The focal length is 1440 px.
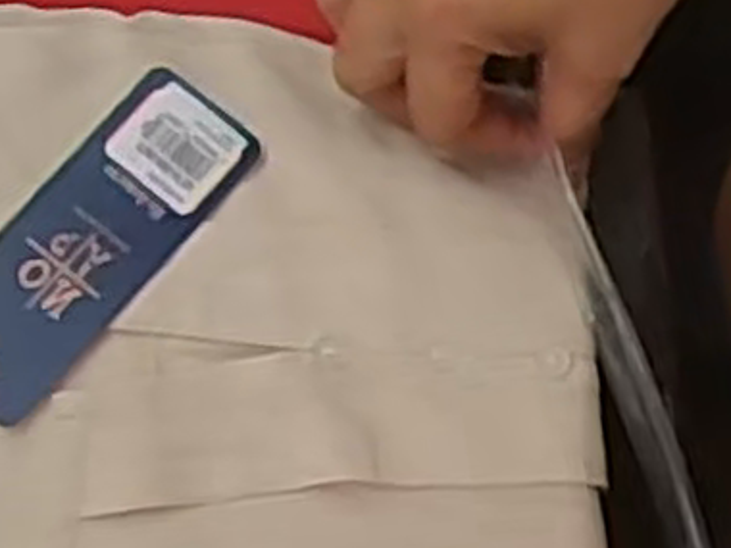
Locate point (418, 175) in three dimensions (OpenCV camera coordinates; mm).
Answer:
(18, -32, 480)

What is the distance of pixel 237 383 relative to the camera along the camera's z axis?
0.444m

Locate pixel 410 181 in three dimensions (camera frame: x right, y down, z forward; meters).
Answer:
(0.015, -0.030, 0.478)

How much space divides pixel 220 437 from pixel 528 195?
5.16 inches

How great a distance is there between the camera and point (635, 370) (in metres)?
0.454

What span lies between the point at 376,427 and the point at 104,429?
3.27 inches

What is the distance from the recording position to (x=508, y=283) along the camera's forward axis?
18.28 inches

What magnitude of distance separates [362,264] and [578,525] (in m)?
0.107

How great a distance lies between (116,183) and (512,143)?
0.130 meters

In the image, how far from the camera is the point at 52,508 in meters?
0.431

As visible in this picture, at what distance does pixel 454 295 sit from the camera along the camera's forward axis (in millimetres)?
461

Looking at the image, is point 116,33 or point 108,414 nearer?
point 108,414

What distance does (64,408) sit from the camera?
440mm

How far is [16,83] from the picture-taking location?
0.473 m

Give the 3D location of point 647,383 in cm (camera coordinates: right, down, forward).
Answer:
(8.9, 3.4, 45.2)

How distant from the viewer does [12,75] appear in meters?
0.475

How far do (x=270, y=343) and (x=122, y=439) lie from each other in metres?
0.054

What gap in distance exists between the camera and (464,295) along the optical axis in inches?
18.17

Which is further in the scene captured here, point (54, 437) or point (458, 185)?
point (458, 185)

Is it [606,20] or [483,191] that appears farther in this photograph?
[483,191]
